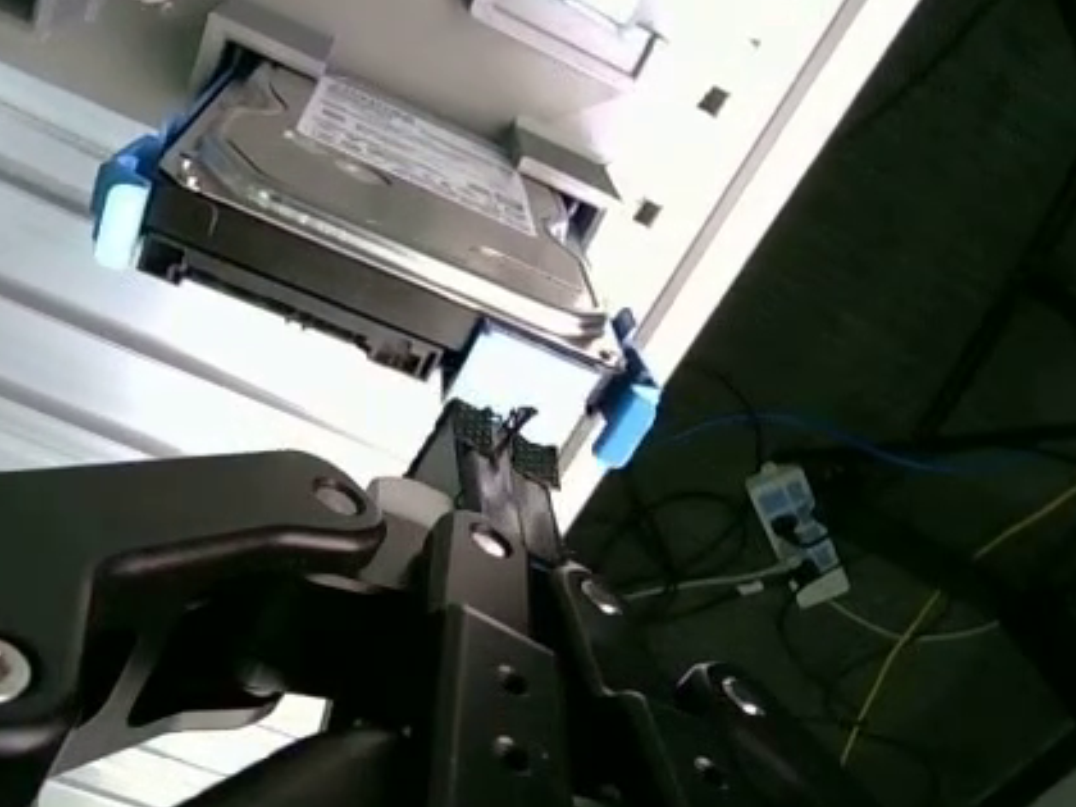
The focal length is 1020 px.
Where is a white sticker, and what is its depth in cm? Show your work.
Location: (352, 119)
Endpoints: (311, 101), (525, 199)
Size in the image = √((525 − 311)² + (199 − 101)²) = 235 px
Actual size ≈ 6.0 cm
Depth = focal length × actual size / size in the image = 1020 × 6.0 / 235 = 26.0 cm
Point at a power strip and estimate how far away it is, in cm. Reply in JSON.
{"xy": [777, 490], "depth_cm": 132.9}
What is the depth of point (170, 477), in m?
0.102
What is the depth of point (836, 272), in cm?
117.5
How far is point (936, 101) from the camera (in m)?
1.070
